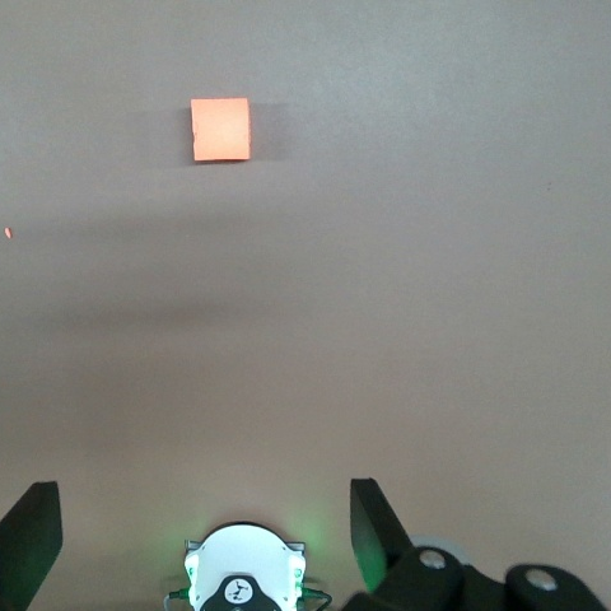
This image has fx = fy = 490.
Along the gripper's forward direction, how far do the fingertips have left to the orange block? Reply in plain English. Approx. 38.3cm.
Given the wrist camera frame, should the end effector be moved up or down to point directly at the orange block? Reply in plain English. Go up to aim at the orange block.
